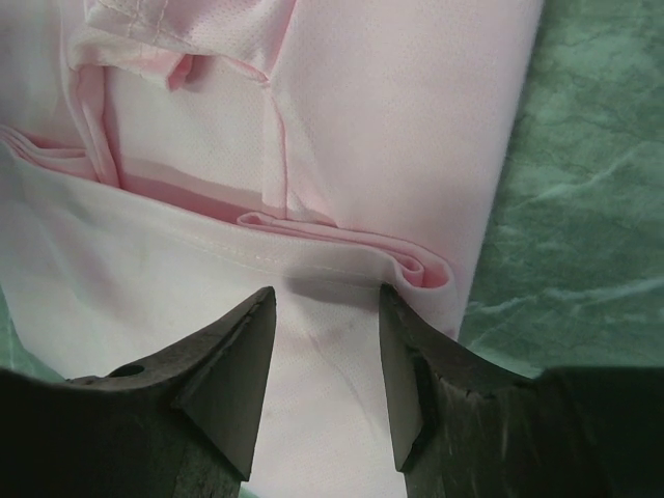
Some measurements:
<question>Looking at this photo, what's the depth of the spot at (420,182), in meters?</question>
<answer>Approximately 0.125 meters.</answer>
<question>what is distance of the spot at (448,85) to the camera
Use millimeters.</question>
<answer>About 111 millimeters from the camera.</answer>
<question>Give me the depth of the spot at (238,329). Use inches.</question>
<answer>Roughly 4.0 inches from the viewpoint.</answer>
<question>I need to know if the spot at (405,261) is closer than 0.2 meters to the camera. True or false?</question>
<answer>true</answer>
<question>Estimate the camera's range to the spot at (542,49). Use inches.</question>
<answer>Roughly 4.1 inches from the viewpoint.</answer>
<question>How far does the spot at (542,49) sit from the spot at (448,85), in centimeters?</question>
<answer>About 2.4 centimeters apart.</answer>
